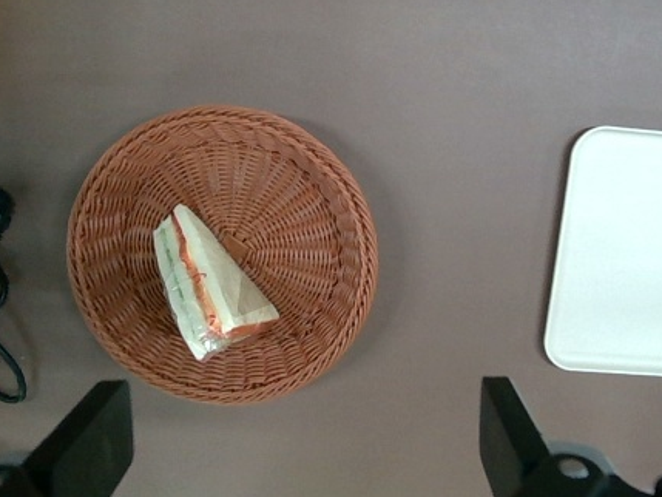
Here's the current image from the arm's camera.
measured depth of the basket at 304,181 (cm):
59.3
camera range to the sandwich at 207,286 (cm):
52.4
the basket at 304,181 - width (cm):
29.0
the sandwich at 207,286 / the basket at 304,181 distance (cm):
13.9
